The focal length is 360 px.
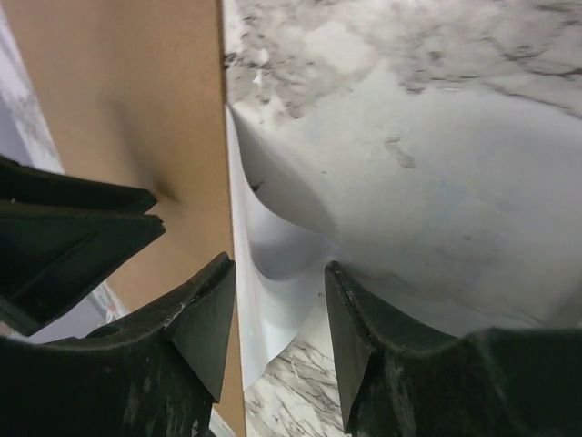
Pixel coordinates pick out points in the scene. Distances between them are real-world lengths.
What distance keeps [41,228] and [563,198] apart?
208 millimetres

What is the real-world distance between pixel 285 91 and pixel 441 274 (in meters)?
0.08

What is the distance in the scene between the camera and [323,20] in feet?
0.34

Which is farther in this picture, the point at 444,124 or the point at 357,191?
the point at 357,191

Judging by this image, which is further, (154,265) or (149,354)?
(154,265)

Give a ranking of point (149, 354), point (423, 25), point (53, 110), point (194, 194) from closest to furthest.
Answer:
point (149, 354) < point (423, 25) < point (194, 194) < point (53, 110)

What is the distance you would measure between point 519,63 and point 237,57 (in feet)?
0.32

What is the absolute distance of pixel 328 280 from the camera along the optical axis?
0.13 meters

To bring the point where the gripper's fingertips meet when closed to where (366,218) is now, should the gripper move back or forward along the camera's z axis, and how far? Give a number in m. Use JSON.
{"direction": "back", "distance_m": 0.023}

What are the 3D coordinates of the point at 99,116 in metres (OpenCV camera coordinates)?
(-0.142, -0.076, 0.259)

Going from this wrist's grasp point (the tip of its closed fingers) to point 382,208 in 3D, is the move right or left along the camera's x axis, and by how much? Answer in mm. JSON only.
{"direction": "right", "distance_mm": 35}

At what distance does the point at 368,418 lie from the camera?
0.08 meters

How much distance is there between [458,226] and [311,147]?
0.06m

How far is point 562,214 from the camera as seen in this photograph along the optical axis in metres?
0.08

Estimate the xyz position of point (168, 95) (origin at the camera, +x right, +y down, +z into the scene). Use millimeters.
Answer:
(-63, -64, 180)

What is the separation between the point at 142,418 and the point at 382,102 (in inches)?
3.82

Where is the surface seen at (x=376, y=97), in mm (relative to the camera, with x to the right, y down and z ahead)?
(24, -36, 104)

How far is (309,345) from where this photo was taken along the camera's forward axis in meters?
0.19

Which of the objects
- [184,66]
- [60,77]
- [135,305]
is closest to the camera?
[184,66]

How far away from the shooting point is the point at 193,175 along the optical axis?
0.20 m

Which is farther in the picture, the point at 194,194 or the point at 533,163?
the point at 194,194

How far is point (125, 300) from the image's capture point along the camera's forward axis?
18.92 inches

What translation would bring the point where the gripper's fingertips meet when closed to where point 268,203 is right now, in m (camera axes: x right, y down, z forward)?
(-0.006, -0.027, 0.013)

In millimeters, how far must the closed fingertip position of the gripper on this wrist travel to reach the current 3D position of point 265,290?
51

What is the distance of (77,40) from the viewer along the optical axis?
0.750 feet

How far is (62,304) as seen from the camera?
18.6 centimetres

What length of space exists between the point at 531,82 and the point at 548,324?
0.07m
